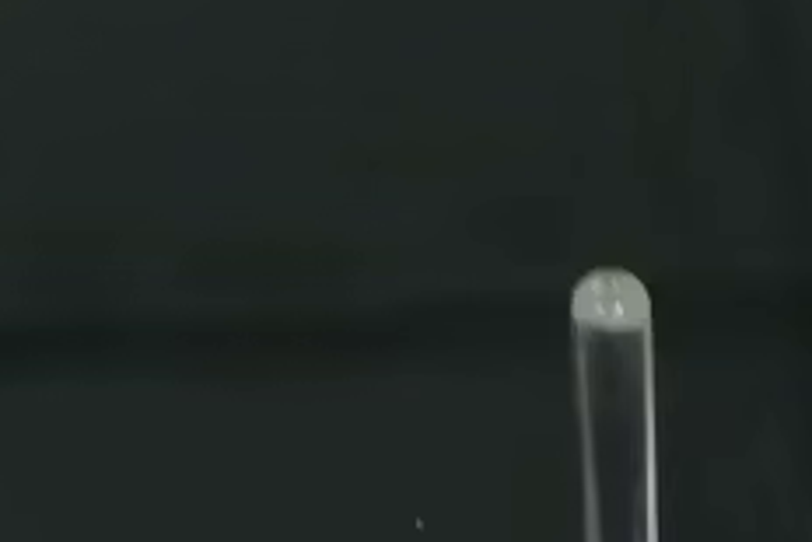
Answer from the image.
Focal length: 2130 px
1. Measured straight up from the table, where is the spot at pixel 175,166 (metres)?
About 0.000 m
